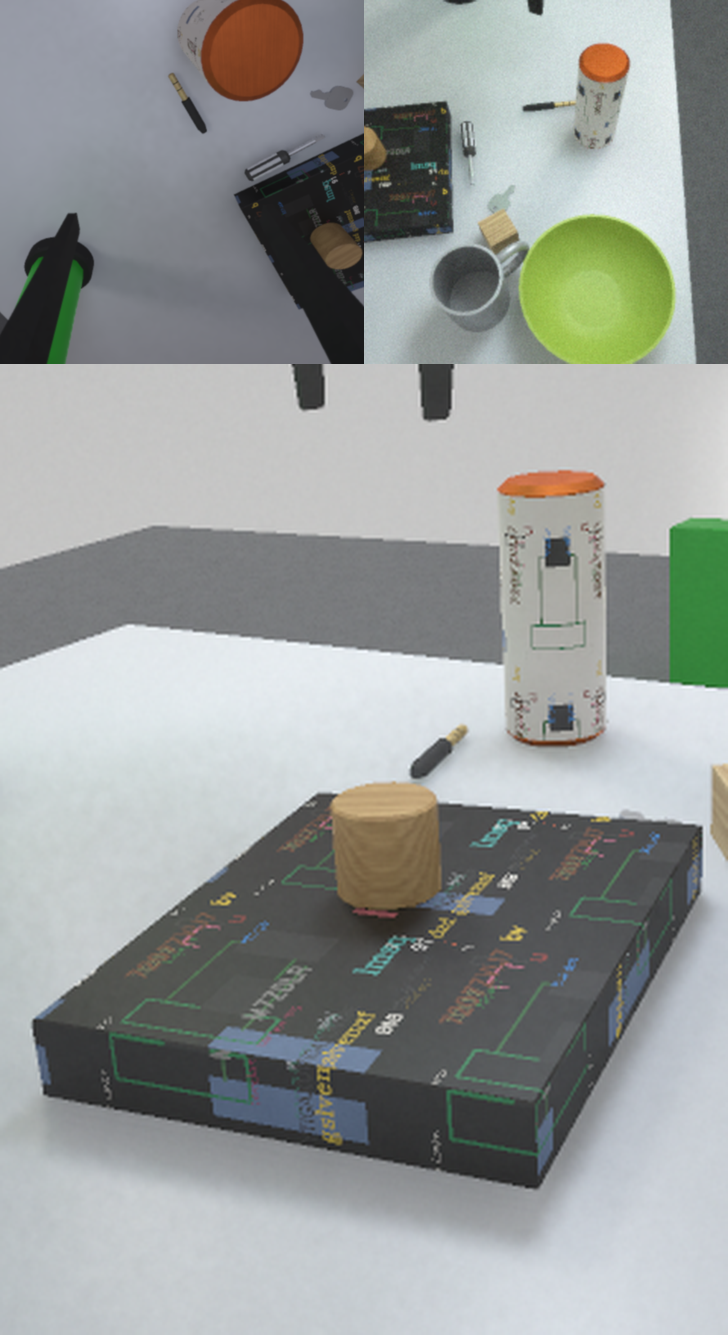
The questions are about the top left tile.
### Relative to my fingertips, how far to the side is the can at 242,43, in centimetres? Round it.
4 centimetres right.

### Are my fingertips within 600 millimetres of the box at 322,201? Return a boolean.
true

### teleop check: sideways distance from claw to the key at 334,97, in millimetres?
Best guess: 181 millimetres right.

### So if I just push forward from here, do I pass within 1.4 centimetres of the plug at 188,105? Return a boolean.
false

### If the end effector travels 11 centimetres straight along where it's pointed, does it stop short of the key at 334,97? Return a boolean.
true

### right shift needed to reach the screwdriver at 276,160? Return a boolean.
true

